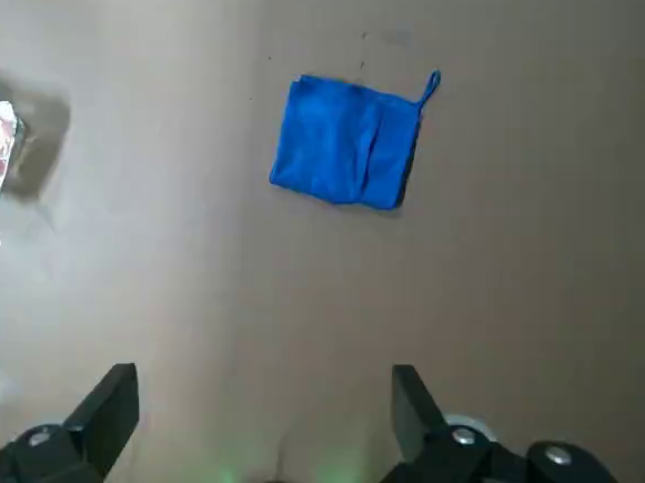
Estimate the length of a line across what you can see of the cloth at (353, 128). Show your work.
True span ~ 16.9 cm
Edge pixels: (285, 113), (414, 143)
Apparent span = sqrt((414 - 285)**2 + (143 - 113)**2) = 132 px
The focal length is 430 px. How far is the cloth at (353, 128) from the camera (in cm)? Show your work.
Distance = focal length * true span / apparent span = 430 * 16.9 / 132 = 55.1 cm
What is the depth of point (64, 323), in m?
0.63
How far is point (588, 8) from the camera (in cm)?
51.7
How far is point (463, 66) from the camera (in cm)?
53.6
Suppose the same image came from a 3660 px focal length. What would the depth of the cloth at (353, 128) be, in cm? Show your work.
Distance = focal length * true span / apparent span = 3660 * 16.9 / 132 = 468.6 cm
